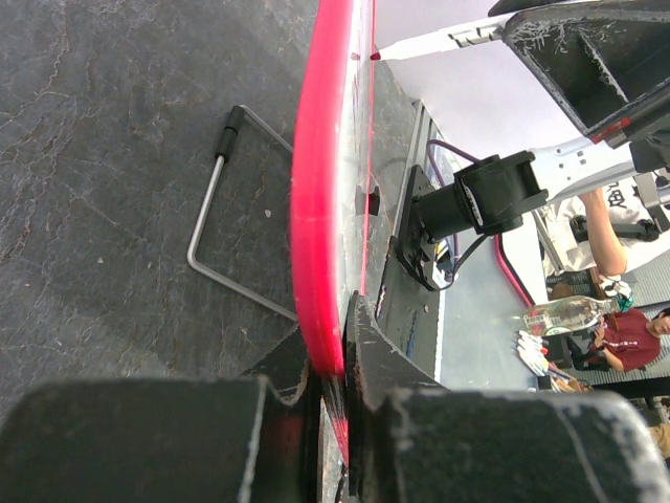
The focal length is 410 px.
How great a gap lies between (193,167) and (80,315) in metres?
0.123

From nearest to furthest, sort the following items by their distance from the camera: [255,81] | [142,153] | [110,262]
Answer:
[110,262]
[142,153]
[255,81]

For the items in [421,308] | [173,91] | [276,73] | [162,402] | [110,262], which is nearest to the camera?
[162,402]

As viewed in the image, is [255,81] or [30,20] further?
[255,81]

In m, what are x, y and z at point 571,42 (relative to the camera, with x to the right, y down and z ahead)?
(0.107, -0.097, 0.189)

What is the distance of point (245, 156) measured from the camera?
32.1 cm

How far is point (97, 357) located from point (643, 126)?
11.72 inches

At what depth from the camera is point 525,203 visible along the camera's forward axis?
458mm

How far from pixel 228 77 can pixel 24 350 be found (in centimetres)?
25.0

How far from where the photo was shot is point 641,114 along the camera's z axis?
209 mm

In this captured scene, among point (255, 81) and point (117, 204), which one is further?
point (255, 81)

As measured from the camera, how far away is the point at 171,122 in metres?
0.272

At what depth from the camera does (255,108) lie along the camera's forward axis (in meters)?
0.352

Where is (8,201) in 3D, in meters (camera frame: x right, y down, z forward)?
(-0.150, -0.023, 0.184)

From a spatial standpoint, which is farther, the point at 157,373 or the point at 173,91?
the point at 173,91

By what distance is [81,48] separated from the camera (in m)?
0.236

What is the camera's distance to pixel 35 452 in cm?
3.3

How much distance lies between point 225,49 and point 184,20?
0.126ft

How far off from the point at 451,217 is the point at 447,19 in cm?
34.9

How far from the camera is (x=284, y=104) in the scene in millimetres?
390

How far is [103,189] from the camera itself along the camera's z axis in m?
0.220

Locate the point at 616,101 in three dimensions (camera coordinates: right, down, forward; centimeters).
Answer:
(14.1, -7.8, 20.8)

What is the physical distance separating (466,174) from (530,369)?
1.635 ft
